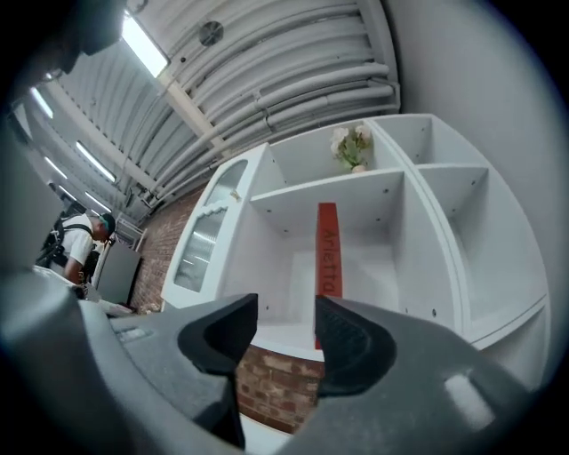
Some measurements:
**Question:** Which object has the greater depth, the spot at (303,247) or the spot at (380,180)? Return JSON.
**Answer:** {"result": "spot at (303,247)"}

**Question:** Find a red book. Give the pixel, then the depth in meters. Return JSON.
**Answer:** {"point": [327, 253], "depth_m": 0.222}

